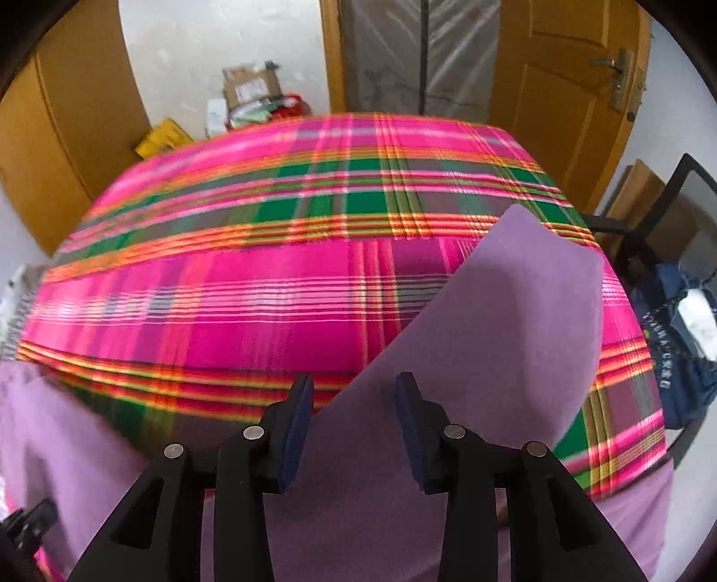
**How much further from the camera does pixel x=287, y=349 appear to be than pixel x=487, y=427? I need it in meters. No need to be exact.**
0.04 metres

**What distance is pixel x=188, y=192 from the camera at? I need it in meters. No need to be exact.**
0.27 metres

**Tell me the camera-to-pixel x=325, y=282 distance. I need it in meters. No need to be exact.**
0.18 metres

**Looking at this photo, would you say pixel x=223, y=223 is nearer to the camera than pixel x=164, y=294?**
Nope

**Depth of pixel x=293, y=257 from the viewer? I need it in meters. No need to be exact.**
0.20 metres

